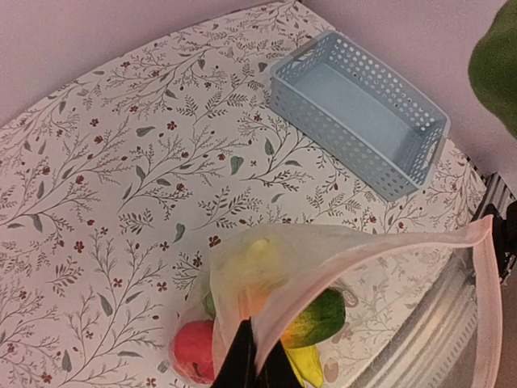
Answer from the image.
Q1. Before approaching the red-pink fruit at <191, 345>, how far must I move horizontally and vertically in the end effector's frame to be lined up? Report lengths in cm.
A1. Left: 6.9 centimetres; down: 17.0 centimetres.

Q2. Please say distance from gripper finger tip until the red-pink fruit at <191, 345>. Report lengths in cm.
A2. 20.7 centimetres.

